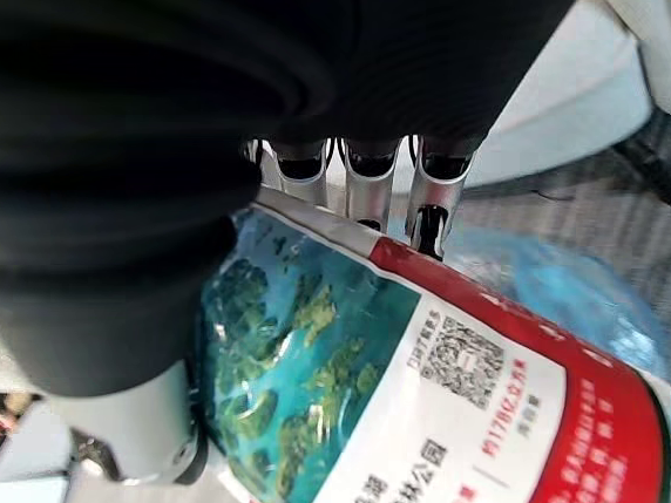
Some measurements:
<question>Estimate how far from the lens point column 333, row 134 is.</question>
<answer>around 7.2 cm</answer>
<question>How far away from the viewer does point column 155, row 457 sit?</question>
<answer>around 7.1 cm</answer>
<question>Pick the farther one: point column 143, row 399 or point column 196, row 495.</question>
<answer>point column 196, row 495</answer>
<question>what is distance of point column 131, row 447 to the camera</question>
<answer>around 6.7 cm</answer>
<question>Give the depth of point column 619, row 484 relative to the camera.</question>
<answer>around 6.0 cm</answer>
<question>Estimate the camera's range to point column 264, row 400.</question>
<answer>around 7.3 cm</answer>
